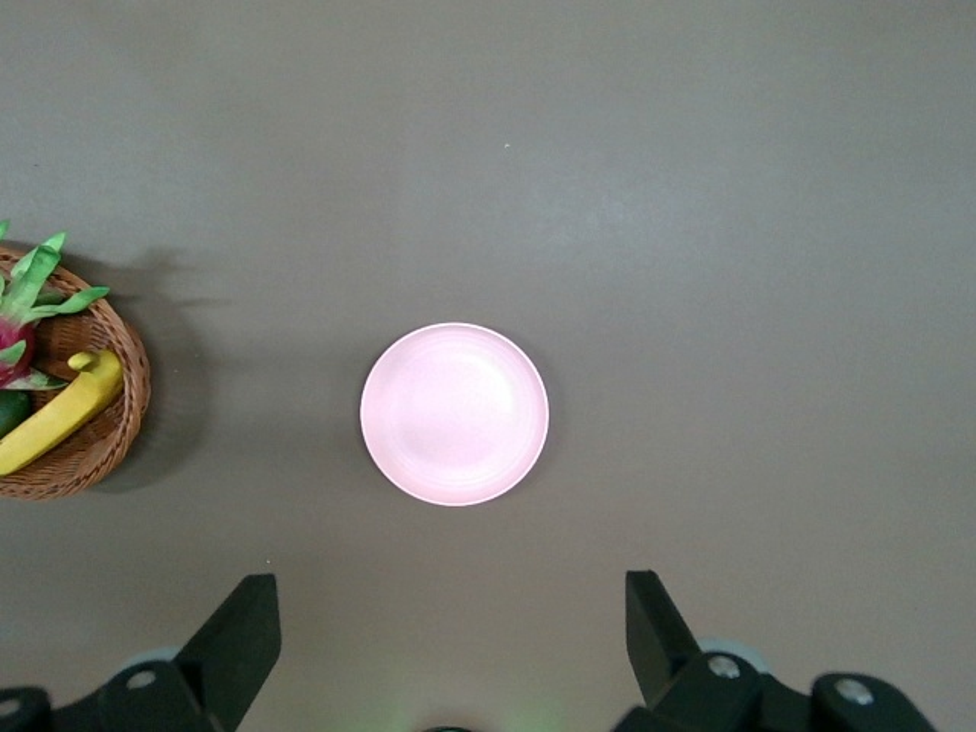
**Quick check: width of the pink plate at <455, 404> in cm? Use a full sentence.**
The breadth of the pink plate at <455, 404> is about 19.8 centimeters.

**Estimate depth: the yellow banana at <96, 385>. I need it in cm. Use a full sentence.**
The yellow banana at <96, 385> sits 57.4 centimeters from the camera.

**What's the distance from my viewpoint to the oval basket at <96, 449> in cm? Use a full sentence.**
In this image, the depth of the oval basket at <96, 449> is roughly 61.8 centimeters.

**The pink plate at <455, 404> is how far from the camera in cm? Use a full sentence.**
The pink plate at <455, 404> has a depth from the camera of 63.5 centimeters.

